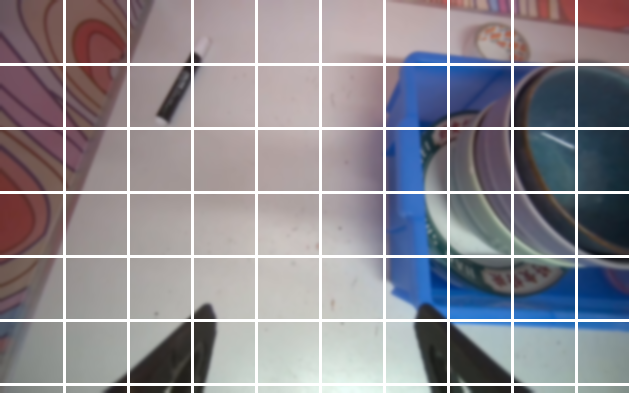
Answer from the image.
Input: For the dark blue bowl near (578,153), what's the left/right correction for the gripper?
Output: right: 25.7 cm
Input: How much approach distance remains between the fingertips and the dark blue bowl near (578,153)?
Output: 14.2 cm
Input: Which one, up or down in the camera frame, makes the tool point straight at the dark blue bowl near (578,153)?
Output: up
